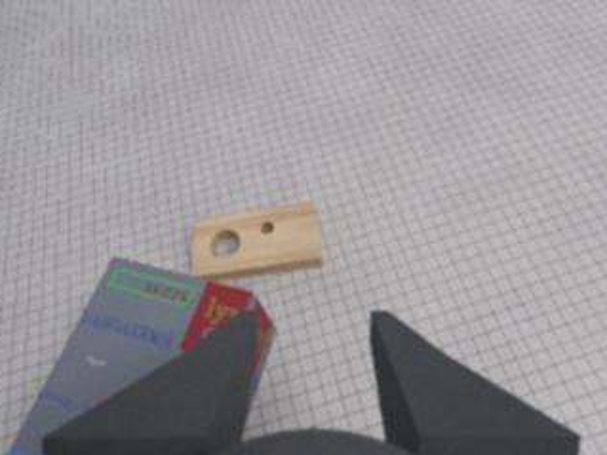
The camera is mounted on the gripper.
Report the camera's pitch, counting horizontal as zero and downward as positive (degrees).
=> 62
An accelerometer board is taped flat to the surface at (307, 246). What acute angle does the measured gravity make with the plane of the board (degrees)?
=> 89
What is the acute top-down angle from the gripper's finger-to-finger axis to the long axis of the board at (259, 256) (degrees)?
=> 6
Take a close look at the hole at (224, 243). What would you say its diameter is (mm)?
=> 21
